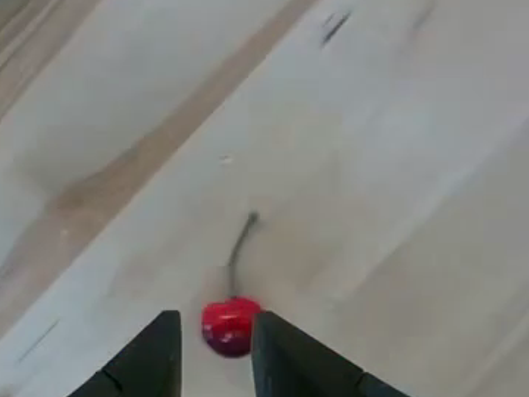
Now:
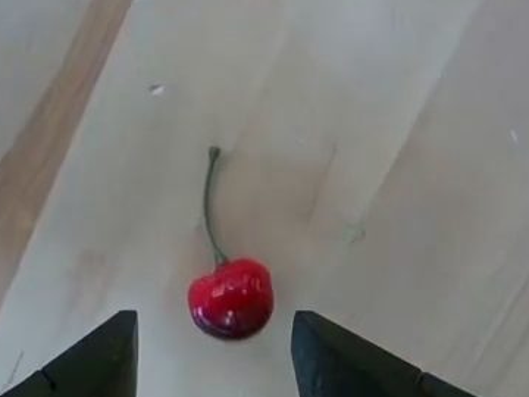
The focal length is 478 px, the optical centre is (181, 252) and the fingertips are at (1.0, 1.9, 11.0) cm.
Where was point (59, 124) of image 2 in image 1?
[147, 162]
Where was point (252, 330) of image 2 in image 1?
[242, 351]
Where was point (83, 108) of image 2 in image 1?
[168, 156]
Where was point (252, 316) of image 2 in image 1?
[244, 341]
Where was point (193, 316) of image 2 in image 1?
[202, 330]
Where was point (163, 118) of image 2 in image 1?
[223, 181]
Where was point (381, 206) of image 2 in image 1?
[359, 295]
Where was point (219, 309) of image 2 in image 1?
[222, 329]
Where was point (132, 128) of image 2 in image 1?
[199, 181]
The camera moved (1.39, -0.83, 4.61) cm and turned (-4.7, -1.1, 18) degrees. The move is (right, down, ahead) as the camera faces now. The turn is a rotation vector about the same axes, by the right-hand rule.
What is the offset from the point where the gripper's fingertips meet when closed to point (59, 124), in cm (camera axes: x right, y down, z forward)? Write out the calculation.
Match in image 1: (147, 162)
Lens distortion: small
With the camera's turn undone = (147, 162) rotated by (4.7, 1.1, -18) degrees = (123, 135)
Parallax in x = 123 − 59 = 64 px
Pixels from centre = 123 − 181 = -58 px
Depth = (focal length × move right − pixels from centre × move ahead) ÷ parallax = (478 × 1.39 − (-58) × 4.61) ÷ 64 = (664.42 − (-267.38)) ÷ 64 = 931.8 ÷ 64 = 14.6 cm
Right of the camera = (x − centre x) × depth ÷ focal length = (59 − 181) × 14.6 ÷ 478 = -3.7 cm
Down from the camera = (y − centre y) × depth ÷ focal length = (124 − 252) × 14.6 ÷ 478 = -3.9 cm
Offset = (right, down, depth) − fingertips = (-3.7, -3.9, 14.6) − (1.0, 1.9, 11.0) = (-4.7, -5.8, 3.6) cm
Is that point where the fingertips would close? no
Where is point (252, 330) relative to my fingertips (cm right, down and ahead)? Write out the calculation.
Match in image 1: (242, 351)
Lens distortion: small
With the camera's turn undone = (242, 351) rotated by (4.7, 1.1, -18) degrees = (272, 287)
Parallax in y = 287 − 330 = -43 px
Pixels from centre = 287 − 252 = 35 px
Depth = (focal length × move down − pixels from centre × move ahead) ÷ parallax = (478 × (-0.83) − 35 × 4.61) ÷ (-43) = (-396.74 − 161.35) ÷ (-43) = -558.09 ÷ (-43) = 13.0 cm
Right of the camera = (x − centre x) × depth ÷ focal length = (252 − 181) × 13.0 ÷ 478 = 1.9 cm
Down from the camera = (y − centre y) × depth ÷ focal length = (330 − 252) × 13.0 ÷ 478 = 2.1 cm
Offset = (right, down, depth) − fingertips = (1.9, 2.1, 13.0) − (1.0, 1.9, 11.0) = (0.9, 0.2, 2.0) cm
Is that point where the fingertips would close? no
